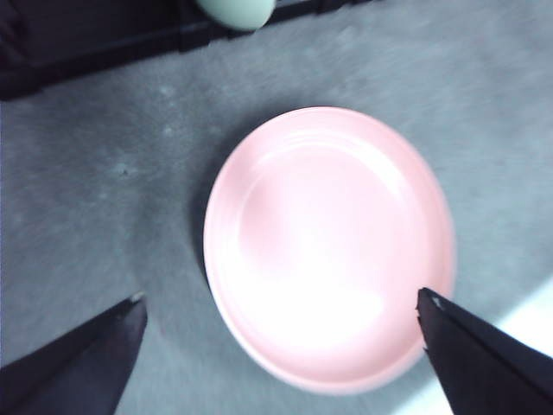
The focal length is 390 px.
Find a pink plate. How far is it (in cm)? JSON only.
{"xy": [328, 246], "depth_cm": 30.9}
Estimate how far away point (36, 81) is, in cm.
25.5
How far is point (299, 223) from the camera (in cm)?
30.4
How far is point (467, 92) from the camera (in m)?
0.400
